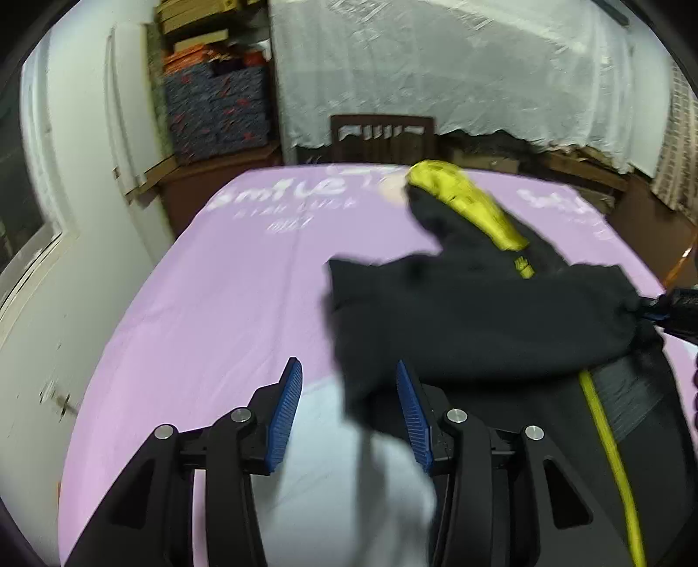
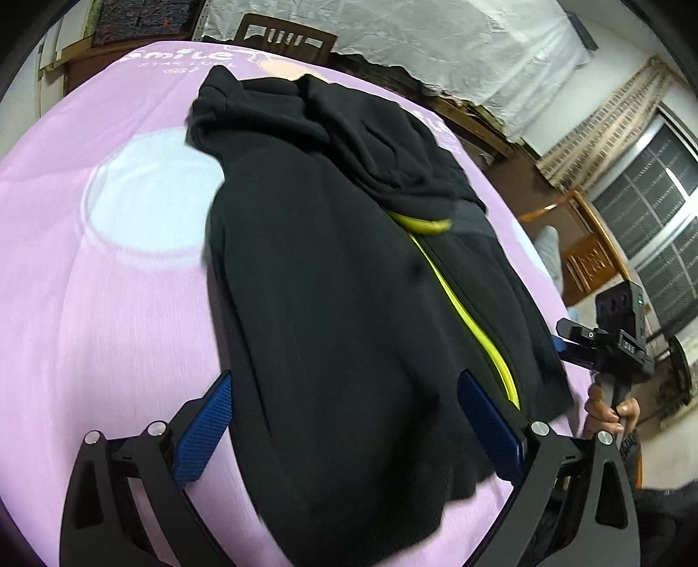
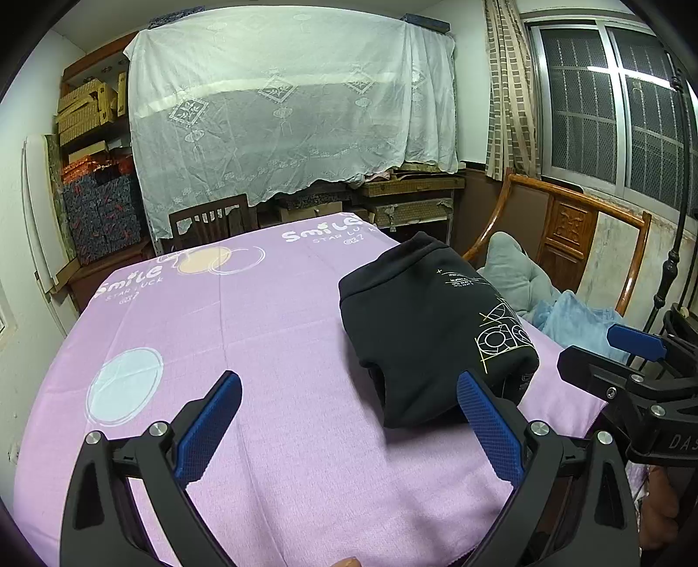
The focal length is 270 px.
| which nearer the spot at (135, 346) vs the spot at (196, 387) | spot at (196, 387) |
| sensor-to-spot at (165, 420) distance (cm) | 23.5 |
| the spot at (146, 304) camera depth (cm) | 46.2 |
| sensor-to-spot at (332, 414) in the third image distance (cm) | 26.0 |
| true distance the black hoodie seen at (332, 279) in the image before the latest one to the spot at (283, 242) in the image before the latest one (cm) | 3.8 |
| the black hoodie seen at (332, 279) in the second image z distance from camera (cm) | 15.7 |
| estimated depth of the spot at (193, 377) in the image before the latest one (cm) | 10.6 |
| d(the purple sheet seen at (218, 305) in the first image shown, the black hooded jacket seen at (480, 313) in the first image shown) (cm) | 24.1 |
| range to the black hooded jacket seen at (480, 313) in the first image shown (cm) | 19.6 |
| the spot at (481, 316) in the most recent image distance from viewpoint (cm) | 23.4 |
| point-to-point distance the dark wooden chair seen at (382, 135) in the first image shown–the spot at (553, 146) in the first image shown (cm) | 87.7 |
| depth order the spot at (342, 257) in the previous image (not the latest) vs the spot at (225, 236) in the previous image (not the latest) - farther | spot at (342, 257) in the previous image (not the latest) |
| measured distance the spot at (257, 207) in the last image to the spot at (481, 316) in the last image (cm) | 143.9 |
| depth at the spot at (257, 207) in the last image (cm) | 140.3 |
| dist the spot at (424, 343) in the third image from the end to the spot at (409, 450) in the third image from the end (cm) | 7.2 |
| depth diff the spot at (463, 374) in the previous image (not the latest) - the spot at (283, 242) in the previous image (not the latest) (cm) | -5.2 |
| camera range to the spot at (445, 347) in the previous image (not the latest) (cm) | 14.6 |
